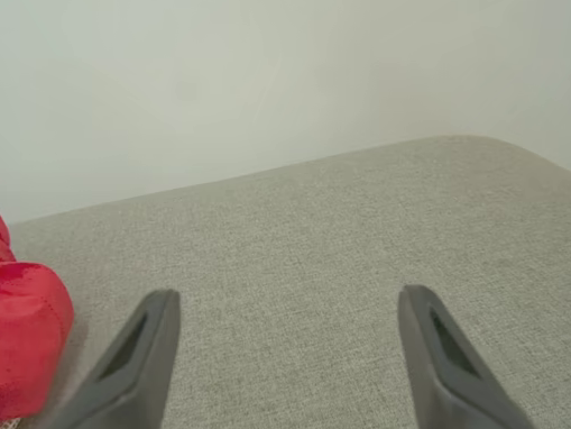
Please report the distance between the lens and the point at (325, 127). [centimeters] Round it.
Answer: 65
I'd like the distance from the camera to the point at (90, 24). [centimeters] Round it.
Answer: 57
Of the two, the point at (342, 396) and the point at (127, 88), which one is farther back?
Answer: point at (127, 88)
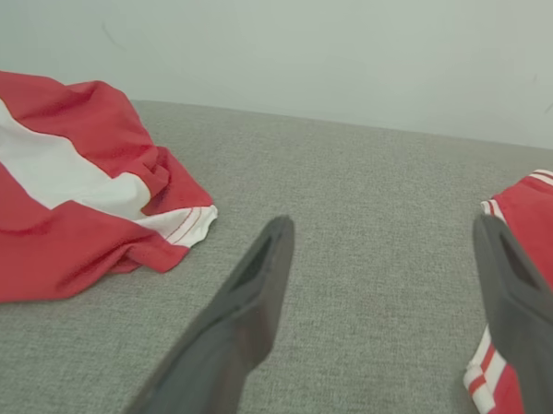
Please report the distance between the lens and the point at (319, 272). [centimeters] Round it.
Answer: 25
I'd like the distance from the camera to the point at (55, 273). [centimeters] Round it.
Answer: 24
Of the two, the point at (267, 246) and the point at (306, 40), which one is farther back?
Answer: point at (306, 40)
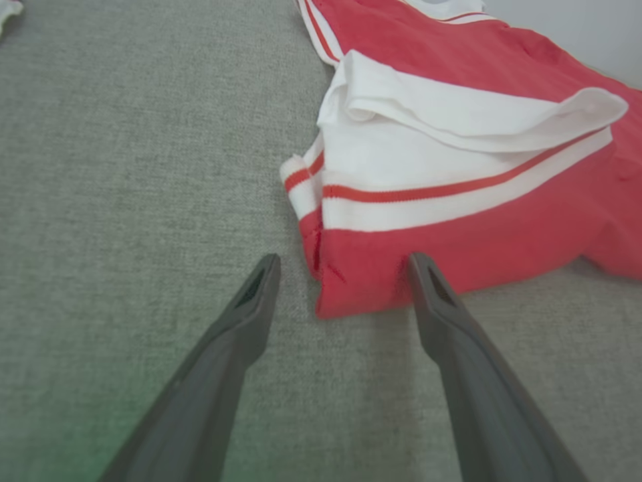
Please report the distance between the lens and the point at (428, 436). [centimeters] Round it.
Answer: 9
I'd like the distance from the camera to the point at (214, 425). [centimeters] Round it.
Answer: 6
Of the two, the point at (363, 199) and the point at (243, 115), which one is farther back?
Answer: point at (243, 115)
